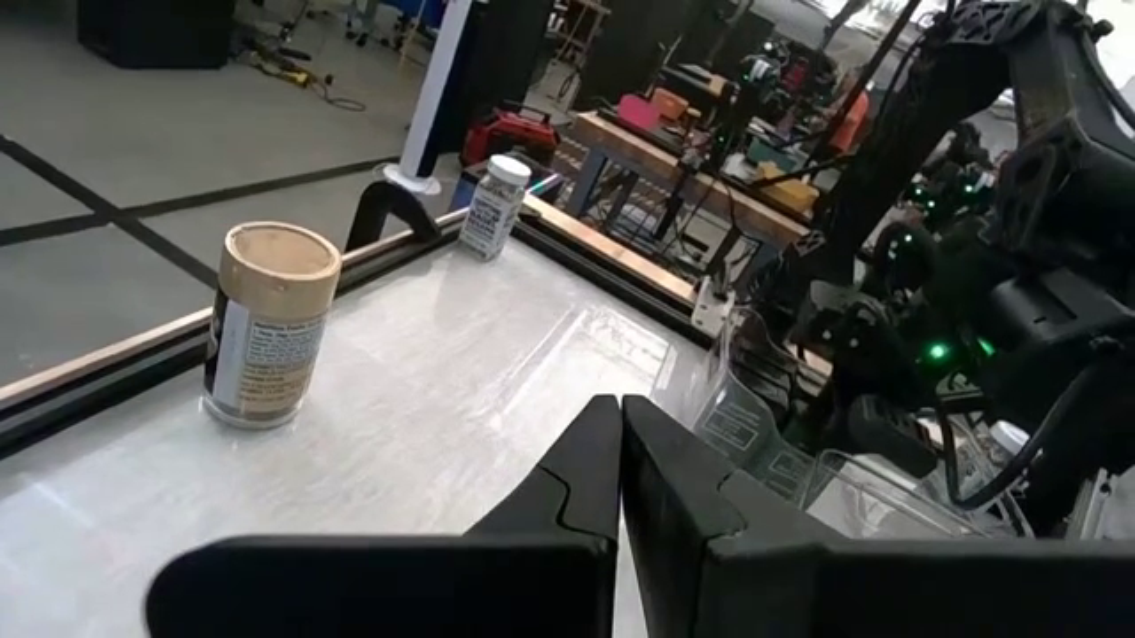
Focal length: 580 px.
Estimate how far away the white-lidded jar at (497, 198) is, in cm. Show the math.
Actual size ~ 11.2 cm
Edge pixels: (477, 254), (513, 158)
Size in the image = sqrt((513 - 477)**2 + (254 - 158)**2) = 103 px
Depth = focal length * actual size / size in the image = 580 * 11.2 / 103 = 63.1 cm
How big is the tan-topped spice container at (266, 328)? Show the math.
Actual size ~ 12.2 cm
Edge pixels: (247, 427), (288, 224)
Size in the image = sqrt((288 - 247)**2 + (427 - 224)**2) = 207 px
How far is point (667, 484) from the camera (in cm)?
7.1
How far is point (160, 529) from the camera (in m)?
0.280
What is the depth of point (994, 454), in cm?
58.8
